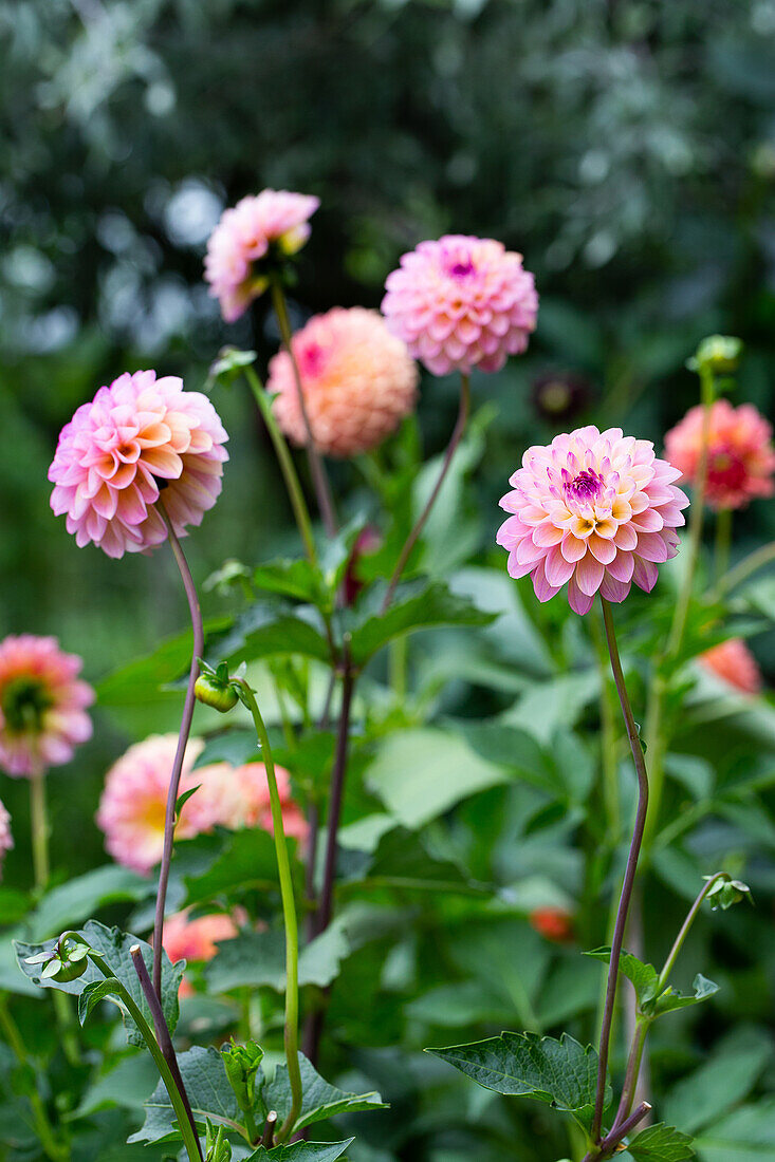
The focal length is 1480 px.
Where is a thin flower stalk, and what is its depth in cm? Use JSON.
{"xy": [178, 752], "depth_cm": 78.2}
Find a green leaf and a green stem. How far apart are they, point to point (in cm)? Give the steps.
Green leaf: at (533, 1068), depth ≈ 76.4 cm
Green stem: at (288, 918), depth ≈ 80.2 cm
Gap in the image plane ≈ 14.7 cm
Depth gap = 80.2 − 76.4 = 3.8 cm
Distance = √(gap in the image plane² + depth gap²) = √(14.7² + 3.8²) = 15.2 cm
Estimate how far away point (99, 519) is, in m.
0.828
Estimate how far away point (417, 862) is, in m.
1.036
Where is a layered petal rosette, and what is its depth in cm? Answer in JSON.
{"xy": [592, 516], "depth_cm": 73.0}
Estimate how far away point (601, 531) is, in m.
0.733
